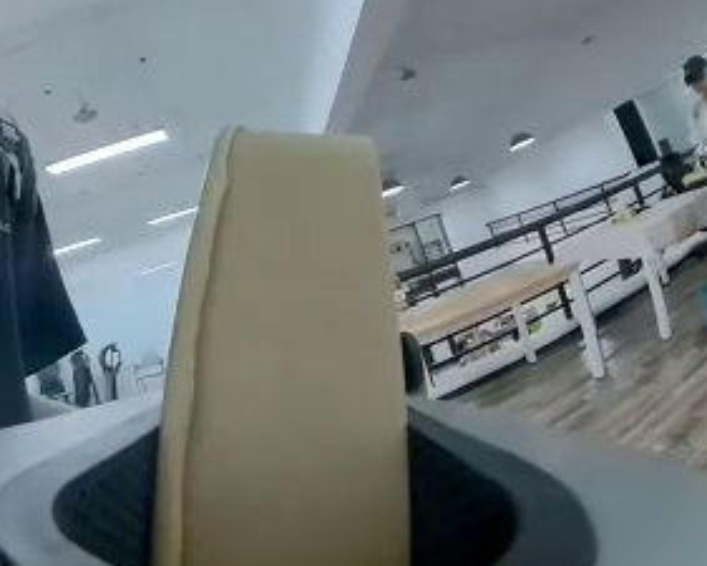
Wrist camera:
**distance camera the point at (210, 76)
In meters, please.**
about 3.19 m

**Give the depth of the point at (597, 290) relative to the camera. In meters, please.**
about 3.26 m

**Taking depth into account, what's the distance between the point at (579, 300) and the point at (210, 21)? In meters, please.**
about 3.41 m

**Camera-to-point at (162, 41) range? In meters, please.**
about 2.45 m

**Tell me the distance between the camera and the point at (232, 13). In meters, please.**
about 2.44 m

